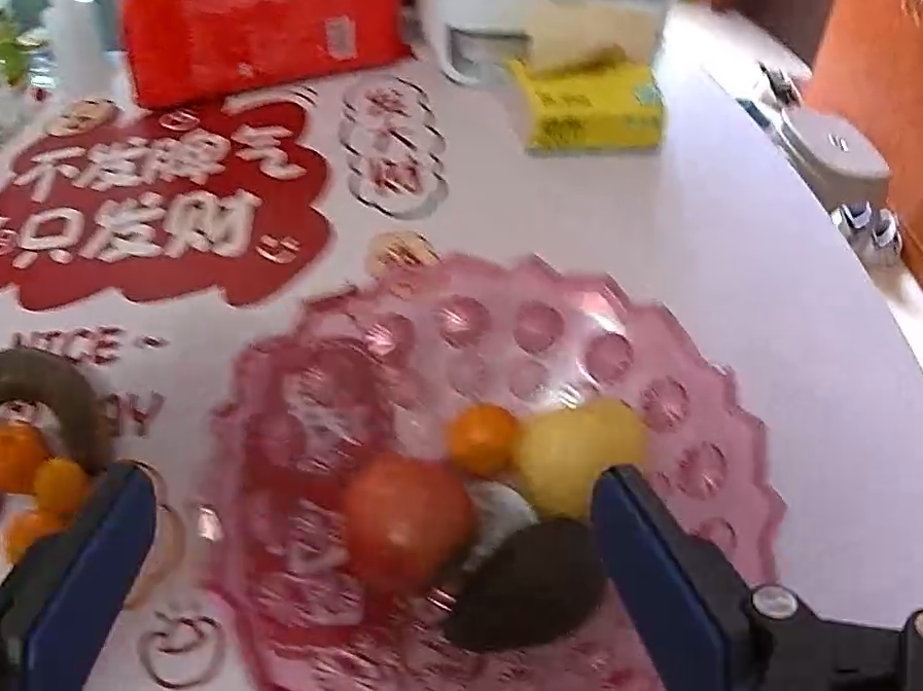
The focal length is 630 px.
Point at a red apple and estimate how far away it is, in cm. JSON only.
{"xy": [407, 523], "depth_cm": 25.9}
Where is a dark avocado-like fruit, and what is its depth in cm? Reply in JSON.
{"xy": [526, 584], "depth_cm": 24.8}
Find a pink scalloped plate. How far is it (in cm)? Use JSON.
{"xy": [576, 330], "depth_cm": 34.7}
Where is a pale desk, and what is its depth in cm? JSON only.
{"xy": [474, 229], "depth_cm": 47.5}
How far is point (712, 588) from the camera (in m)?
0.07
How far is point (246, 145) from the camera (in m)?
0.56
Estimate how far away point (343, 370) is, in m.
0.34
